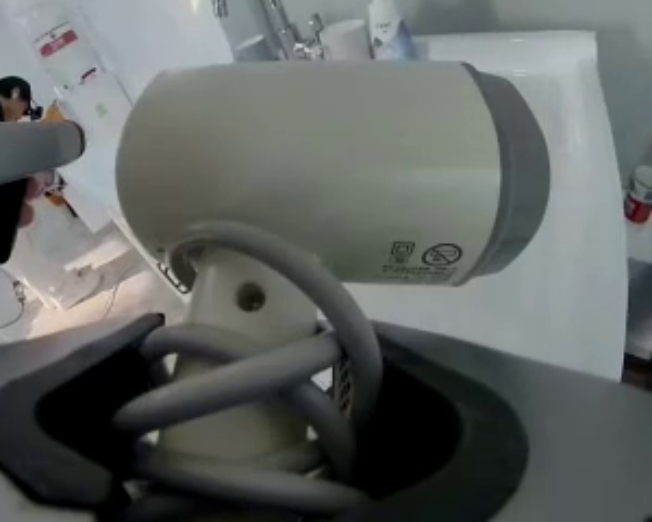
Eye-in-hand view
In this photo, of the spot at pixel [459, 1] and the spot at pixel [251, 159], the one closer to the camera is the spot at pixel [251, 159].
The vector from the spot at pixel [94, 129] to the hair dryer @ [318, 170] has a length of 67 inches.
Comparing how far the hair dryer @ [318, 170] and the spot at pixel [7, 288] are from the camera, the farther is the spot at pixel [7, 288].
